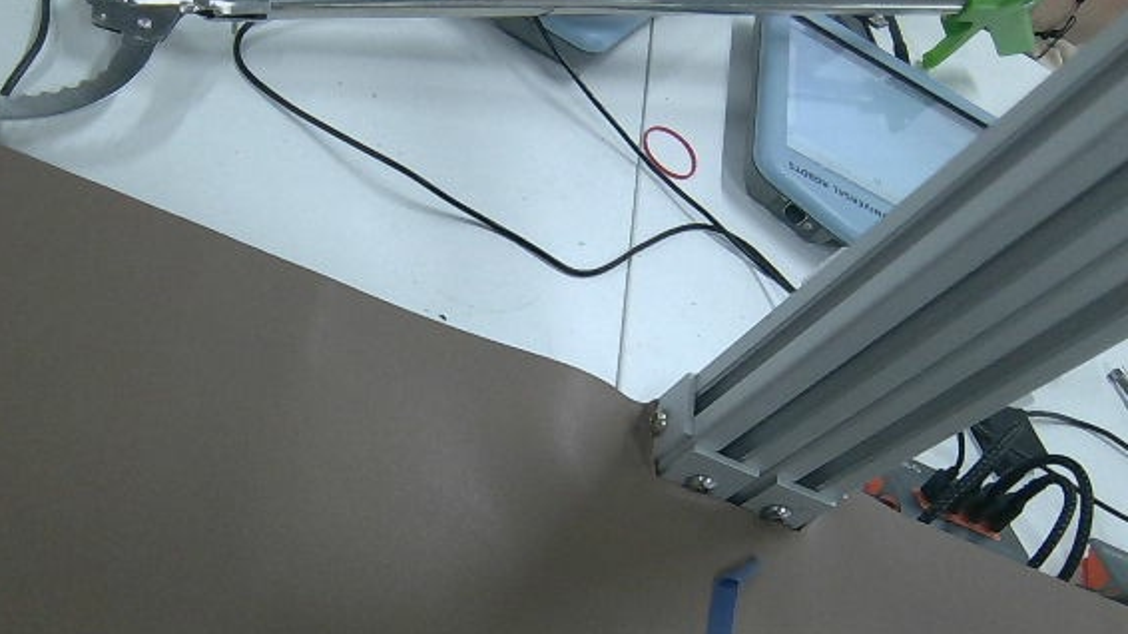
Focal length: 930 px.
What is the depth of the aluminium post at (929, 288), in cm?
27.2
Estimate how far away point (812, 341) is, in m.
0.27
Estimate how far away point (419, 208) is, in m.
0.49
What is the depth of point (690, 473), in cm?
32.5
